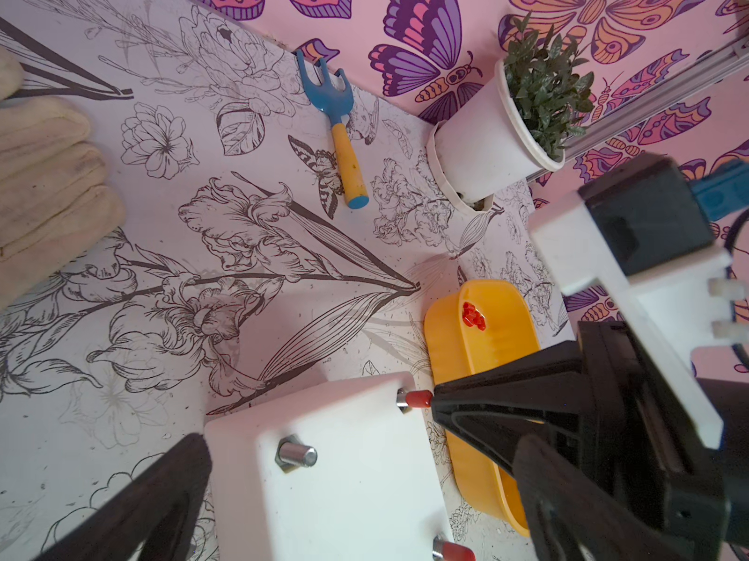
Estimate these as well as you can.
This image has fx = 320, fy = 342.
how far in front of the tool tip is the tray at pixel column 444, row 349, along the approach
Tell me briefly. -> 22 cm along the approach axis.
Should the end effector go left or right so it's aligned with the tray at pixel column 444, row 349? Tell me briefly. -> Right, as far as I can tell.
can u tell if the spare sleeves at pixel column 473, row 315 is left or right of gripper
Tell me briefly. -> Hmm, right.
Would the hand remain short of the spare sleeves at pixel column 473, row 315 following a 20 cm forward move along its axis? Return a boolean. -> true
